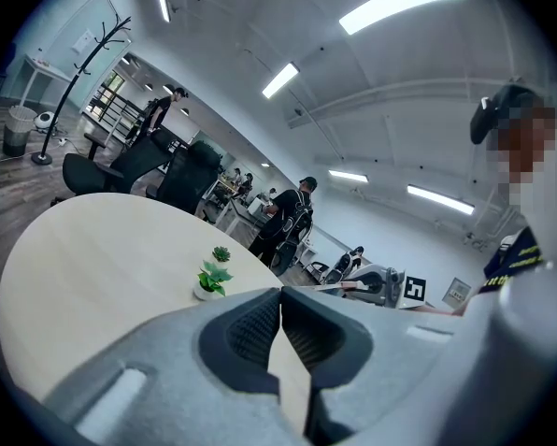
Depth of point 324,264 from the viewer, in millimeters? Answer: 4263 millimeters.
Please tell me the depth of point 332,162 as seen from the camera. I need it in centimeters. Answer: 409.9 centimeters.
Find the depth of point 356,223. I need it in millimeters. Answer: 4048 millimeters.
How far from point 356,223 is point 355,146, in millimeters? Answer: 2285 millimeters.
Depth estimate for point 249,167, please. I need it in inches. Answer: 188.1 inches.
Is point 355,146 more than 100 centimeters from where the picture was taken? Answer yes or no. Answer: Yes.
